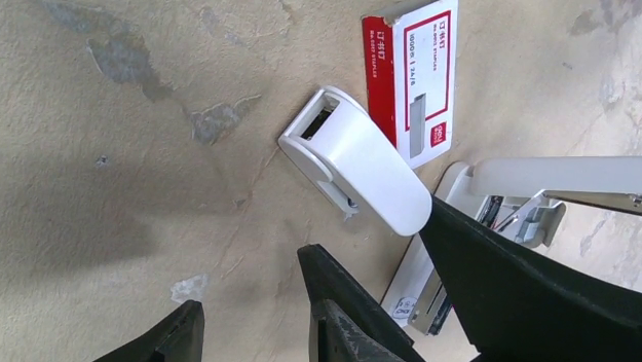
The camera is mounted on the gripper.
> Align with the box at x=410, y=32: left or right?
right
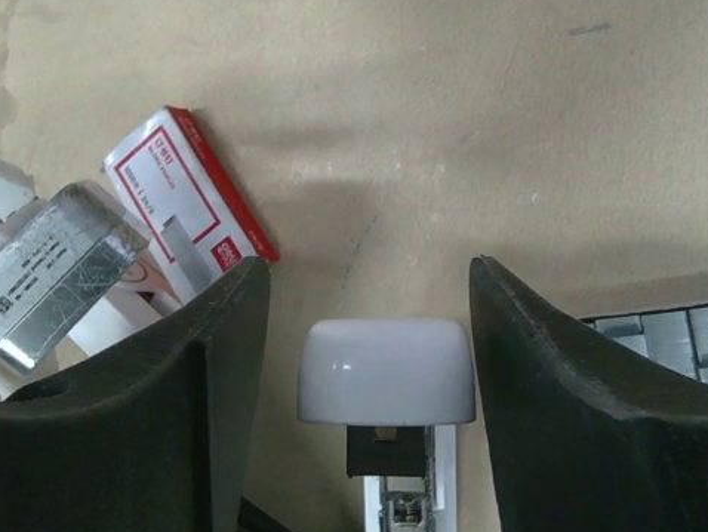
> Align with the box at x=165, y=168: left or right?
left
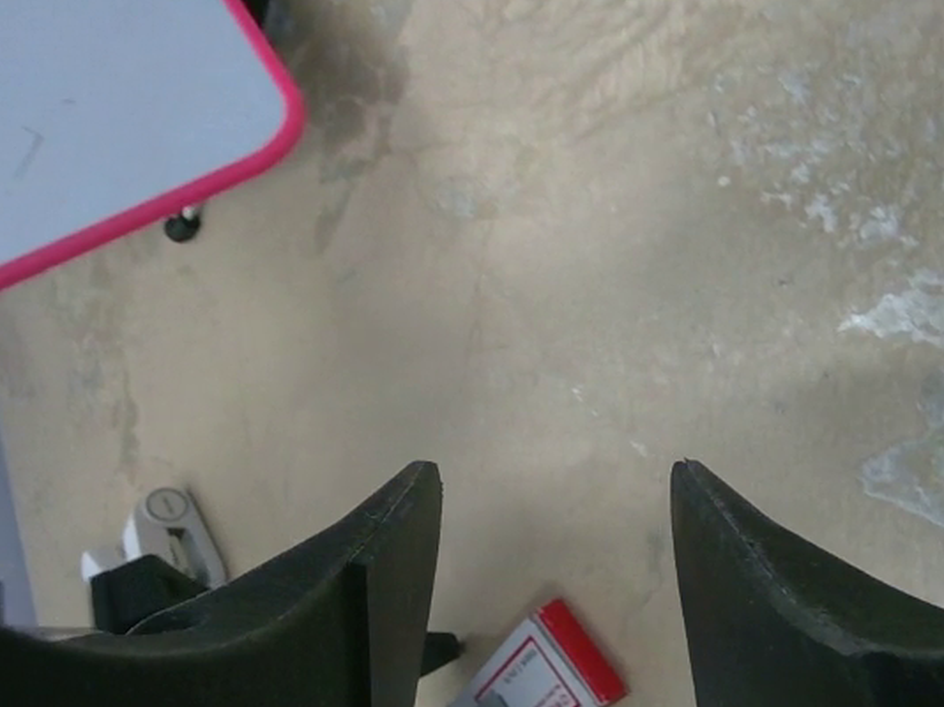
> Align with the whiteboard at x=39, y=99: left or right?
left
